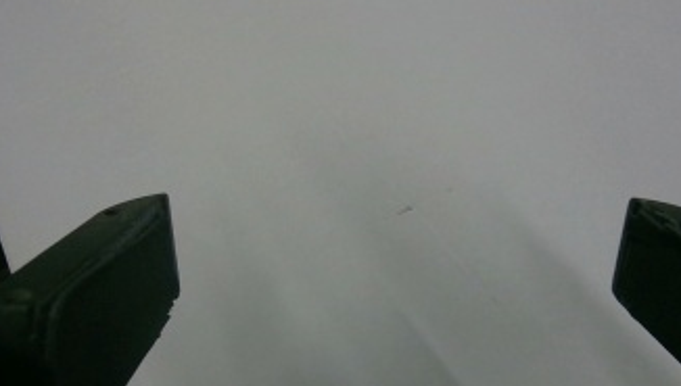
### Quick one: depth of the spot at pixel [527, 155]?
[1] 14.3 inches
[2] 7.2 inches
[2]

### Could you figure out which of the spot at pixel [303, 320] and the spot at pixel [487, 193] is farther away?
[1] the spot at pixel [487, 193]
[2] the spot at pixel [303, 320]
[1]

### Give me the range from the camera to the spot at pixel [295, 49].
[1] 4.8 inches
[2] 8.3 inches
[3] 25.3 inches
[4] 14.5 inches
[2]

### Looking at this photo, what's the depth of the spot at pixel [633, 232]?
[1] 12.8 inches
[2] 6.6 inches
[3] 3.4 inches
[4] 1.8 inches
[3]

